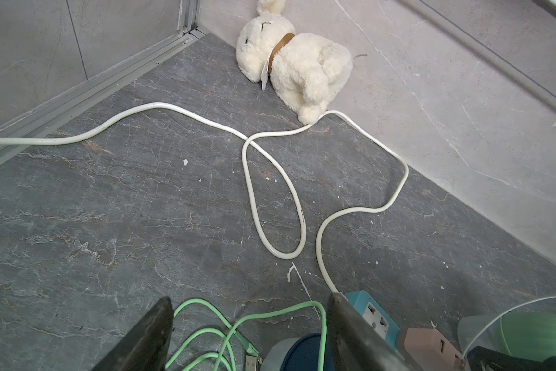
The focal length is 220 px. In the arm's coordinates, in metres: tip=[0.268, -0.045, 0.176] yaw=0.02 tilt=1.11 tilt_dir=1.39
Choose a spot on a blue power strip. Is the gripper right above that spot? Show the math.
Blue power strip: at (360, 298)
Where the gripper would land: (191, 330)
Gap right in the image: about 0.197 m
Gap up in the image: about 0.032 m
Image right, in the arm's axes = (cos(yaw), sin(yaw)) = (cos(0.02), sin(0.02)) = (1.000, 0.020)
Image up, in the arm's axes = (-sin(yaw), cos(yaw)) = (-0.020, 1.000)
Move = gap right * image right + gap up * image up = 0.197 * (1.000, 0.020) + 0.032 * (-0.020, 1.000) = (0.196, 0.036) m
New position = tip + move = (0.268, -0.045) + (0.196, 0.036) = (0.464, -0.009) m
Distance to move = sqrt(0.196^2 + 0.036^2) = 0.199 m
Lined up (within 0.02 m)? 0.199 >= 0.02, so no
